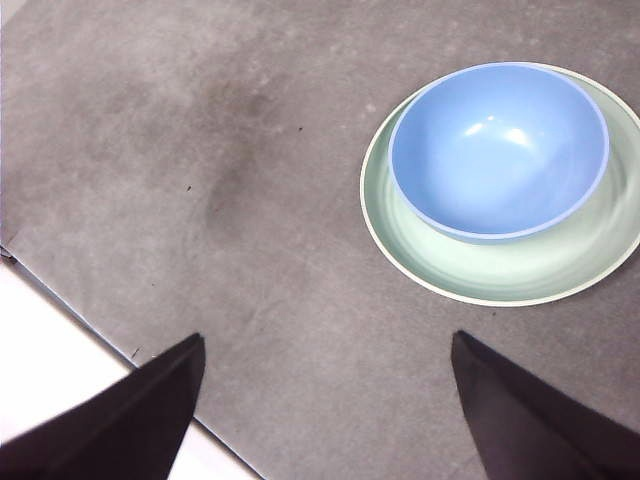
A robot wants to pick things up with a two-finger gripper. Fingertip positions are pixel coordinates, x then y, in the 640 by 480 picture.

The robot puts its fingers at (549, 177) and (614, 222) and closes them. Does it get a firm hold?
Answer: Yes

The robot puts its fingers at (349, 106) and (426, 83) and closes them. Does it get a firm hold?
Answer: No

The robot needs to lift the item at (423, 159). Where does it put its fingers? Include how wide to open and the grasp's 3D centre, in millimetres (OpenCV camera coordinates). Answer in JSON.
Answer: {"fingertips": [[391, 114], [466, 138]], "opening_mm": 65, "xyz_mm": [78, -89, 357]}

